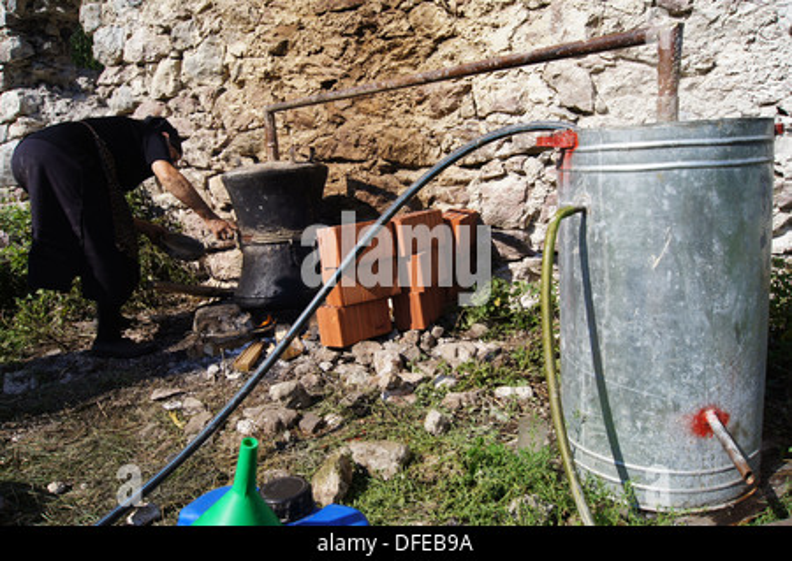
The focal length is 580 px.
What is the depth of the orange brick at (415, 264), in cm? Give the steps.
Endpoints: (397, 268), (451, 268)
Physical size: about 30.0 cm
Apparent size = 451 - 397 = 54 px
Distance = focal length * physical size / apparent size = 580 * 30.0 / 54 = 322.2 cm
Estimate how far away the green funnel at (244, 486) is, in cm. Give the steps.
Endpoints: (191, 524), (280, 524)
Physical size: about 21.1 cm
Apparent size = 280 - 191 = 89 px
Distance = focal length * physical size / apparent size = 580 * 21.1 / 89 = 137.5 cm
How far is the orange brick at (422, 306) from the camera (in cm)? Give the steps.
Endpoints: (392, 307), (445, 307)
Physical size: about 30.1 cm
Apparent size = 445 - 392 = 53 px
Distance = focal length * physical size / apparent size = 580 * 30.1 / 53 = 329.4 cm
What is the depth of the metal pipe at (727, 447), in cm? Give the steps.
Endpoints: (706, 409), (754, 484)
Physical size: about 26.1 cm
Apparent size = sqrt((754 - 706)^2 + (484 - 409)^2) = 89 px
Distance = focal length * physical size / apparent size = 580 * 26.1 / 89 = 170.1 cm
